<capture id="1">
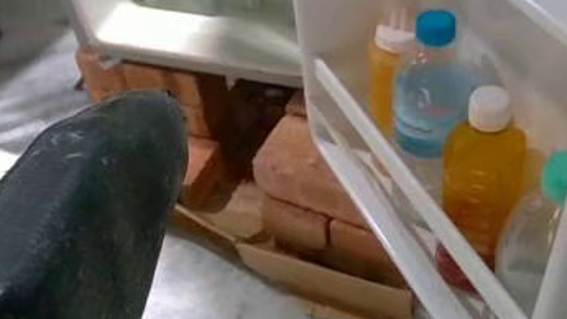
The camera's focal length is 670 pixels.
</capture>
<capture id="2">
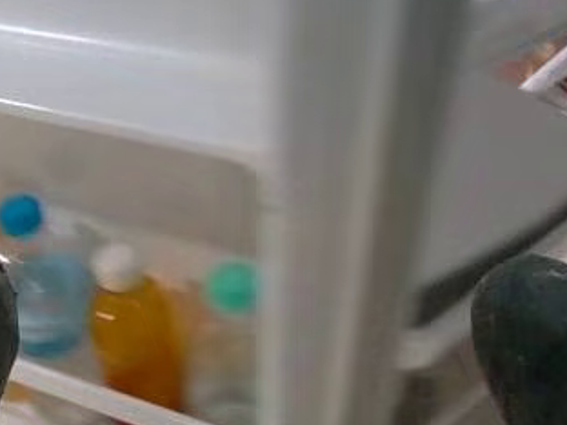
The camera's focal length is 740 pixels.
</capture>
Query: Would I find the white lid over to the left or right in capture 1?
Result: Right
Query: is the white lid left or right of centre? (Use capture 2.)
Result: Left
